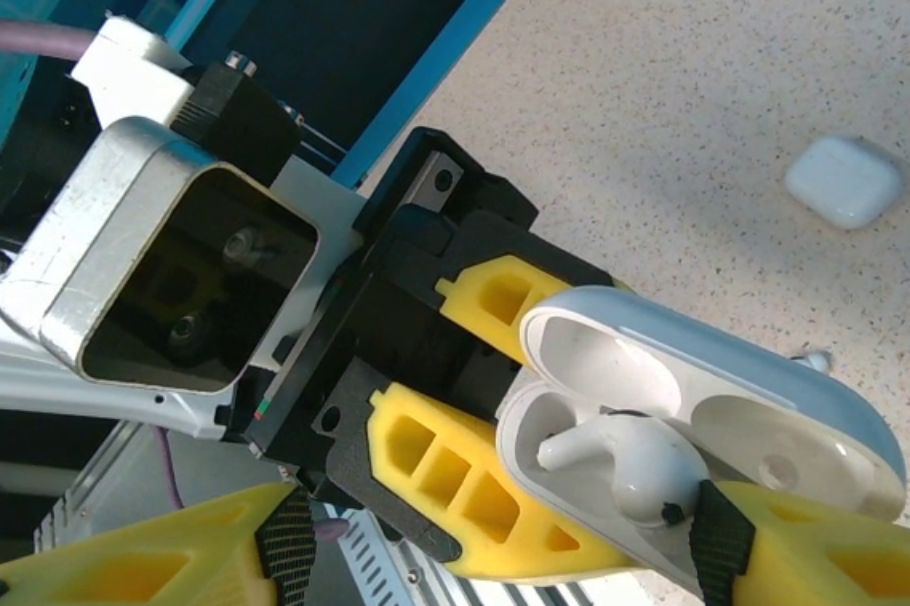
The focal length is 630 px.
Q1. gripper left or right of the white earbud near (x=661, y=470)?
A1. left

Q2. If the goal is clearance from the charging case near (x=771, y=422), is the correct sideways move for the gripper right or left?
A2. left

